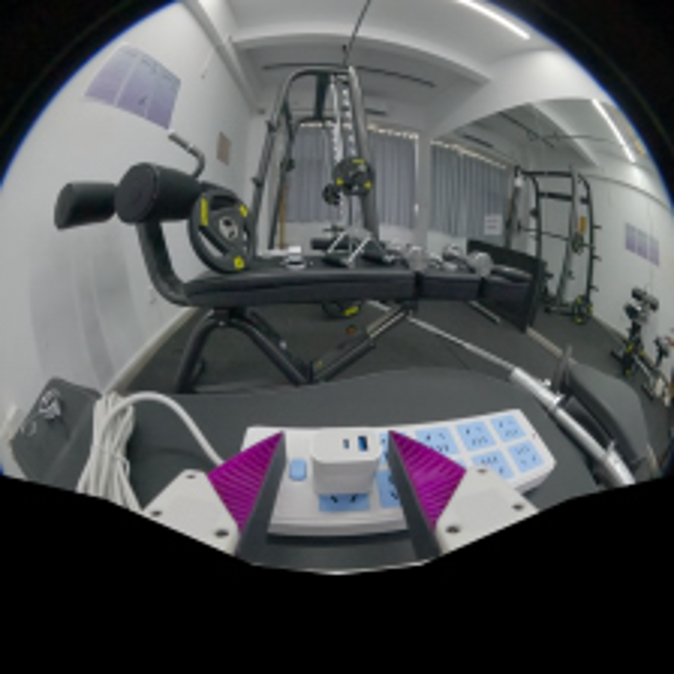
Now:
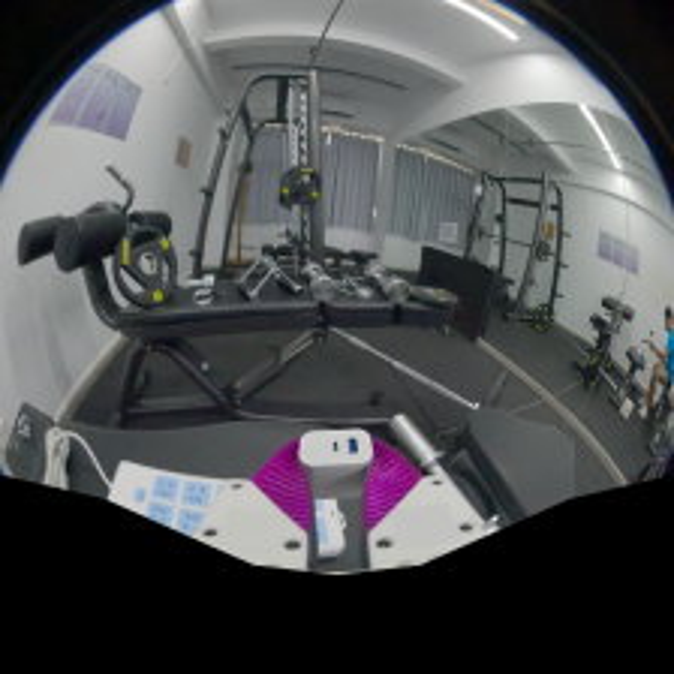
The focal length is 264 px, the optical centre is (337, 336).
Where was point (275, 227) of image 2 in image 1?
[318, 224]
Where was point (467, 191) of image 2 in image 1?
[501, 186]
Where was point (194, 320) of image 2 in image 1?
[288, 285]
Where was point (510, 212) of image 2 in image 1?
[543, 206]
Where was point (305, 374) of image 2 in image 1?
[372, 361]
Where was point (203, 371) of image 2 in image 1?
[281, 349]
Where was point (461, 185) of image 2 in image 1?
[495, 180]
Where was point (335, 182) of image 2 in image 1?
[375, 179]
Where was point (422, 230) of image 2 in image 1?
[462, 226]
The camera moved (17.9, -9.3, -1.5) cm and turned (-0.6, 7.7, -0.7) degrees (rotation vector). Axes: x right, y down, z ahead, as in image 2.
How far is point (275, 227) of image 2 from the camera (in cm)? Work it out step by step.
Match in image 1: (318, 224)
Lens distortion: too large to triangulate
Estimated depth ≈ 387.6 cm
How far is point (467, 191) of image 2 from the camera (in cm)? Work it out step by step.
Match in image 1: (501, 186)
Lens distortion: too large to triangulate
Estimated depth ≈ 420.5 cm
